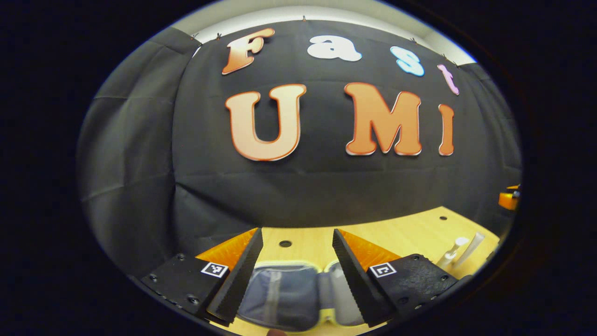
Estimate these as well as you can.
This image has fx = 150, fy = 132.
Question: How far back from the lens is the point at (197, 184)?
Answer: The point at (197, 184) sits about 56.2cm away.

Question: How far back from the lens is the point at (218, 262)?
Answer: The point at (218, 262) sits about 7.4cm away.

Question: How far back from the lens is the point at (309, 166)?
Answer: The point at (309, 166) sits about 55.5cm away.

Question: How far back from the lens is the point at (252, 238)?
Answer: The point at (252, 238) sits about 12.2cm away.

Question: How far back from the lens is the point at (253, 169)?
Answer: The point at (253, 169) sits about 55.9cm away.

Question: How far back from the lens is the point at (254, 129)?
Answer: The point at (254, 129) sits about 51.4cm away.

